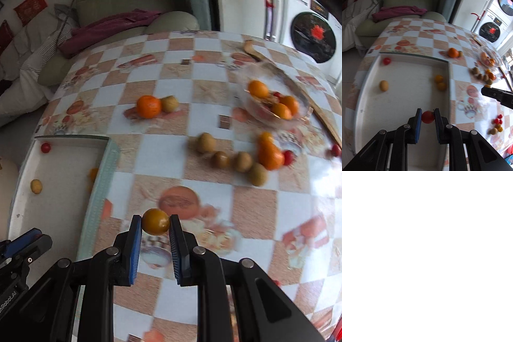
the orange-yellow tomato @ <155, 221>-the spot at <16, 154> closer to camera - The orange-yellow tomato @ <155, 221>.
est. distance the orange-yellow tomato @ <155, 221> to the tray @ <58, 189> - 0.21 meters.
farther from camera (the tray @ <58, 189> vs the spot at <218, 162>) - The tray @ <58, 189>.
